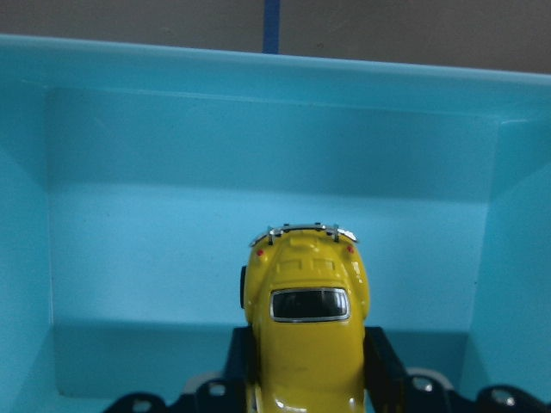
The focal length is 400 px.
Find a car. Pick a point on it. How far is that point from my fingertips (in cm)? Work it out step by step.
Where the fingertips would meet: pixel (307, 353), depth ≈ 16.0 cm
Car: pixel (305, 287), depth ≈ 13.2 cm
Ahead = object depth - fingertip depth = 13.2 - 16.0 = -2.8 cm
Right of the fingertips ≈ -0.3 cm
Down from the fingertips ≈ -3.2 cm
Distance = sqrt(ahead^2 + right^2 + down^2) = sqrt((-2.8)^2 + (-0.3)^2 + (-3.2)^2) = 4.3 cm
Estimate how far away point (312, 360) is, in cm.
12.9
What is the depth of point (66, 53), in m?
0.164
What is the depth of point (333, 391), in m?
0.129
